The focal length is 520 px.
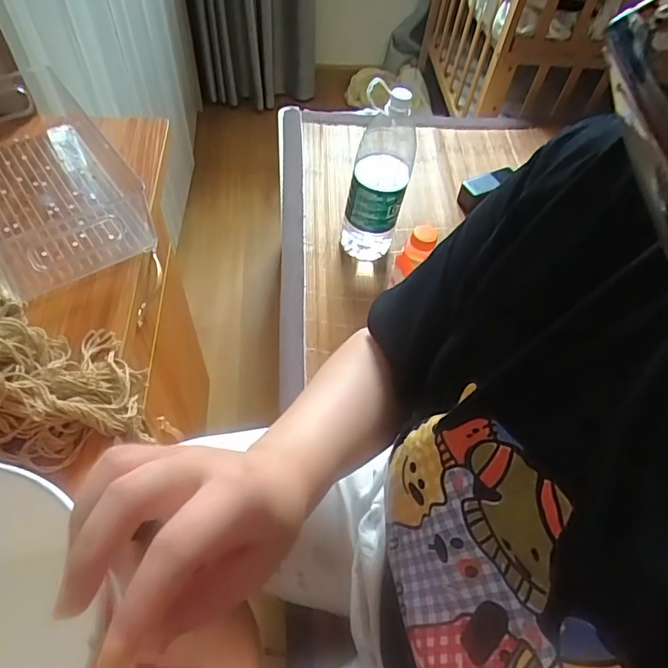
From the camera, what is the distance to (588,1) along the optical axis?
107.7cm

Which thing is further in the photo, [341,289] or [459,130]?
[459,130]

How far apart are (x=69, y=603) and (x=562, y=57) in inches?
54.20

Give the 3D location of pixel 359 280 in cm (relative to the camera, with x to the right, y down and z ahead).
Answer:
(4.8, -10.3, 99.2)

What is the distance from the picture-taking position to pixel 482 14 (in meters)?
1.209

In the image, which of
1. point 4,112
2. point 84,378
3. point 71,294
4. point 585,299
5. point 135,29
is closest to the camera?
point 585,299

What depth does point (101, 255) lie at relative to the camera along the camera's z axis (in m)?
0.520

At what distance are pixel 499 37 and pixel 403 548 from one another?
1.178 metres

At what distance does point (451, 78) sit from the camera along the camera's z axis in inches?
59.97

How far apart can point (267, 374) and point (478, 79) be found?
0.948m

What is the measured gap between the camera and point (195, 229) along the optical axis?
1.662m

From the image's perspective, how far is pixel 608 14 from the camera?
114.0 centimetres

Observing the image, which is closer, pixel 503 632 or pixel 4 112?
pixel 503 632

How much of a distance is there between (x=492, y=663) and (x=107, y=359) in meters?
0.369

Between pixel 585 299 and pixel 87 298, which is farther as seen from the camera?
pixel 87 298

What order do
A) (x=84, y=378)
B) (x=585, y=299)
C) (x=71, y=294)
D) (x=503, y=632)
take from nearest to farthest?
(x=585, y=299), (x=503, y=632), (x=84, y=378), (x=71, y=294)

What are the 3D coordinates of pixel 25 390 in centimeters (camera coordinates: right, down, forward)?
(-23.5, 4.3, 39.4)

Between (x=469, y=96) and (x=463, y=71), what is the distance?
4.69 inches

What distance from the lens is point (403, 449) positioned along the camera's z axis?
35.6cm

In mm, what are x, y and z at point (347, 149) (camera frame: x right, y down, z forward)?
(31, -419, 1179)

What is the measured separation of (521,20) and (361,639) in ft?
3.868

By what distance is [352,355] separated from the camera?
1.481 ft

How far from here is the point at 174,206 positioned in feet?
5.187
